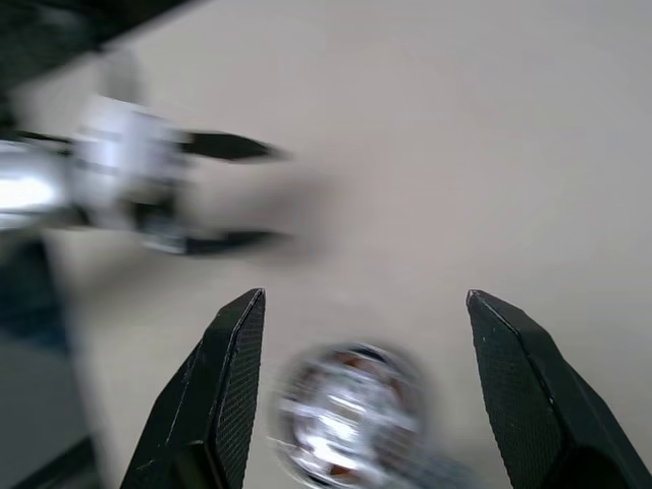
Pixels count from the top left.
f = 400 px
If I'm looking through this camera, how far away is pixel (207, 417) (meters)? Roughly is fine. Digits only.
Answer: 0.06
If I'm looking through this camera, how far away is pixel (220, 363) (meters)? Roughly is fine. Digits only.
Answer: 0.07
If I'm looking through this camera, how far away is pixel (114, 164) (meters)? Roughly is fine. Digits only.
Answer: 0.23
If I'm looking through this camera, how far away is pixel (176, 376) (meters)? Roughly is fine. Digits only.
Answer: 0.07
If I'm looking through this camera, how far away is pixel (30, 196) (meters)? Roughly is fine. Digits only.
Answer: 0.23
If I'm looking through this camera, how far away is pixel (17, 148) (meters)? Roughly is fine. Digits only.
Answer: 0.24
